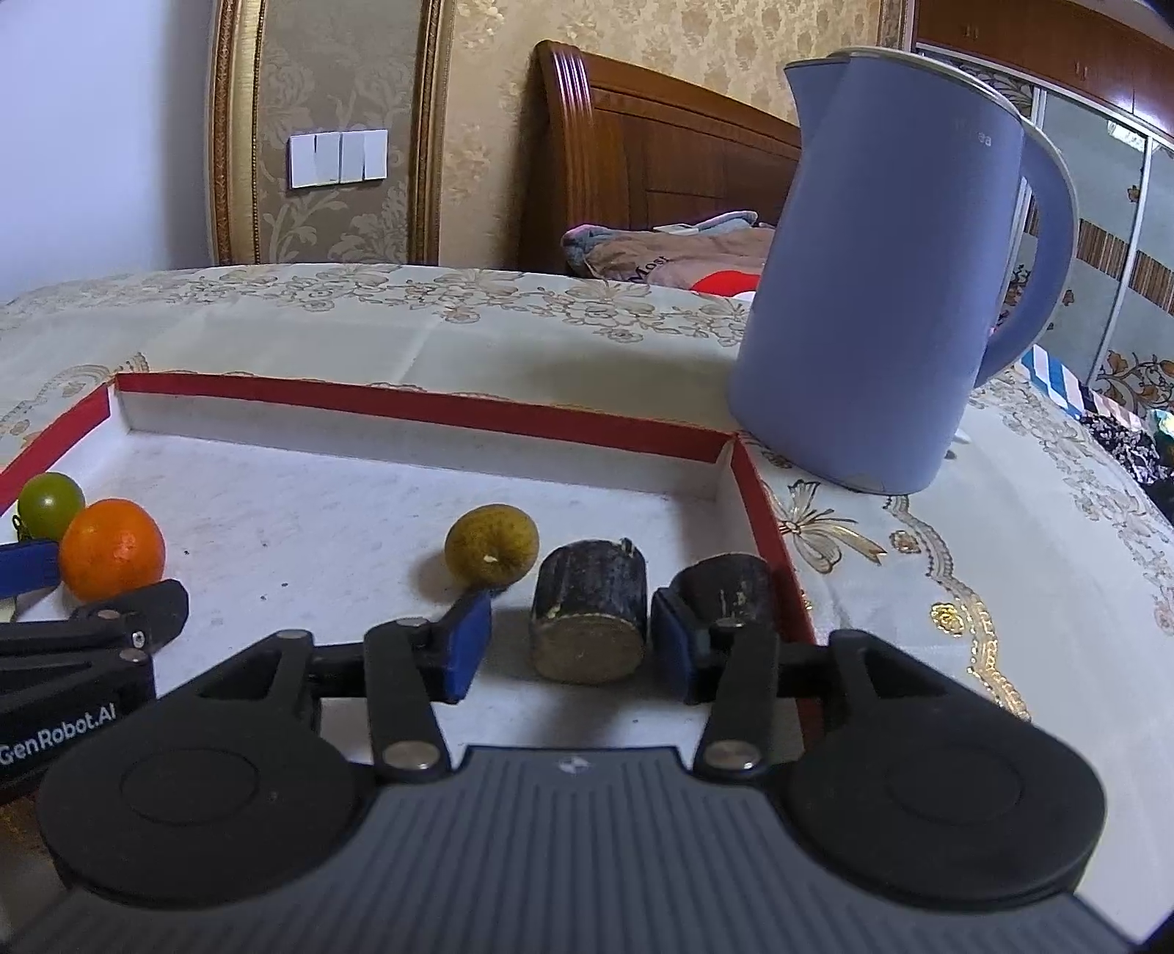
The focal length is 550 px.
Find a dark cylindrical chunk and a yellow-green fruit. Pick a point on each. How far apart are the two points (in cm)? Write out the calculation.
Dark cylindrical chunk: pixel (591, 613), depth ≈ 13.9 cm
Yellow-green fruit: pixel (491, 545), depth ≈ 16.9 cm
Gap in the image plane ≈ 3.3 cm
Depth gap = 16.9 - 13.9 = 3.0 cm
Distance = √(gap in the image plane² + depth gap²) = √(3.3² + 3.0²) = 4.5 cm
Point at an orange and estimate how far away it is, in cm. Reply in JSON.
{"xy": [111, 547], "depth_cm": 13.4}
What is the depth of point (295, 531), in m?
0.19
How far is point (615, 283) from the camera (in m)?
0.50
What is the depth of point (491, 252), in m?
1.08
